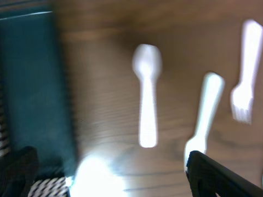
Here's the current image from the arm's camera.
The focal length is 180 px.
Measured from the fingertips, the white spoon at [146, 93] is 205 millimetres away.
